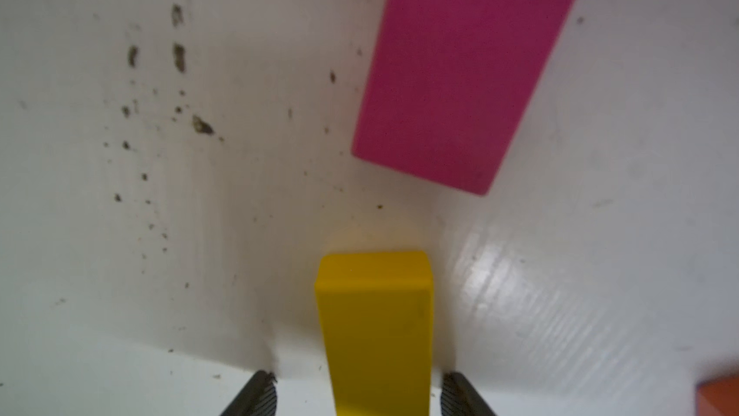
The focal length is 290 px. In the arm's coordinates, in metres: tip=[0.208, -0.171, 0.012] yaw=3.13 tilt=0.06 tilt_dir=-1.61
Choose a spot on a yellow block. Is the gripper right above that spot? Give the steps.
Yellow block: at (376, 346)
Going straight down, the gripper lands at: (360, 386)
Offset right in the image: about 0.004 m
Offset up in the image: about 0.027 m
Image right, in the arm's axes = (cos(yaw), sin(yaw)) = (cos(3.13), sin(3.13)) = (-1.000, 0.012)
Image up, in the arm's axes = (-sin(yaw), cos(yaw)) = (-0.012, -1.000)
Move = offset right * image right + offset up * image up = 0.004 * (-1.000, 0.012) + 0.027 * (-0.012, -1.000) = (-0.004, -0.027) m
Target = tip + move = (0.208, -0.171) + (-0.004, -0.027) = (0.204, -0.198) m
Distance to move = sqrt((-0.004)^2 + (-0.027)^2) = 0.027 m
Lined up (within 0.02 m)? 0.027 >= 0.02, so no
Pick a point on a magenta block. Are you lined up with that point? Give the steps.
Magenta block: at (458, 76)
Going straight down, the gripper lands at: (360, 386)
Offset right in the image: about 0.017 m
Offset up in the image: about 0.085 m
Image right, in the arm's axes = (cos(yaw), sin(yaw)) = (cos(3.13), sin(3.13)) = (-1.000, 0.012)
Image up, in the arm's axes = (-sin(yaw), cos(yaw)) = (-0.012, -1.000)
Move = offset right * image right + offset up * image up = 0.017 * (-1.000, 0.012) + 0.085 * (-0.012, -1.000) = (-0.018, -0.085) m
Target = tip + move = (0.208, -0.171) + (-0.018, -0.085) = (0.190, -0.256) m
Distance to move = sqrt((-0.018)^2 + (-0.085)^2) = 0.087 m
Lined up (within 0.02 m)? 0.087 >= 0.02, so no
